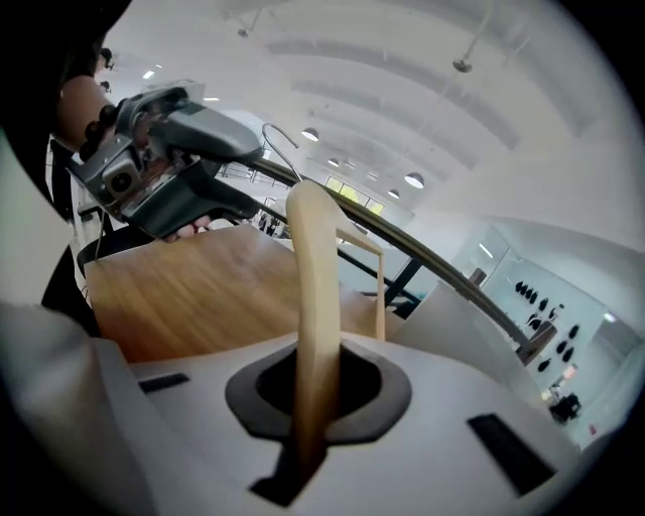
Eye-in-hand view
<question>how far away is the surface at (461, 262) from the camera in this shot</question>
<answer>2.533m</answer>
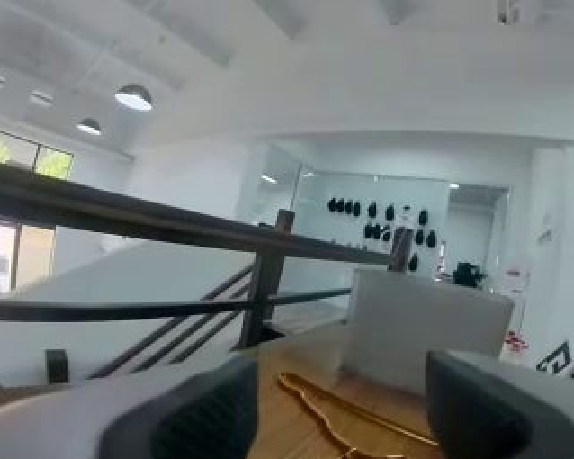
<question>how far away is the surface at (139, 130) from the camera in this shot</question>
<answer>6.185m</answer>
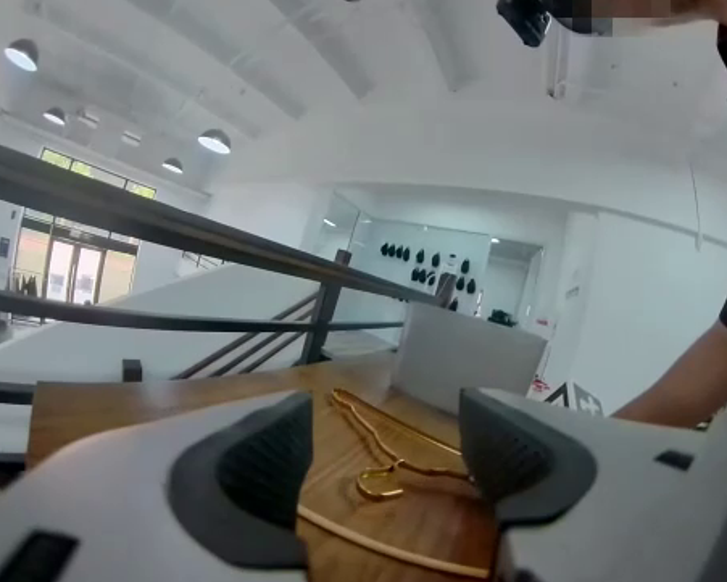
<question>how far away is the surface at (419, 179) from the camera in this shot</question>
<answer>2.413m</answer>
